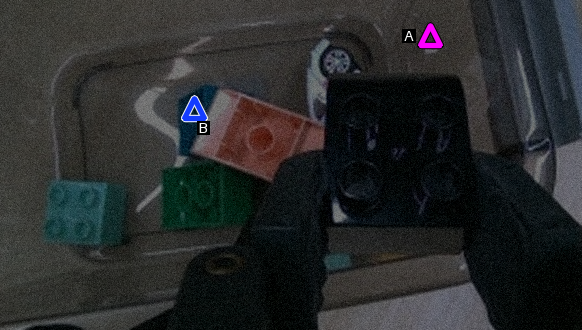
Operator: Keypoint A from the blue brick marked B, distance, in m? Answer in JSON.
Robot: {"result_m": 0.127}
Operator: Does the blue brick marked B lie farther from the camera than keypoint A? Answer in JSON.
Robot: {"result": true}
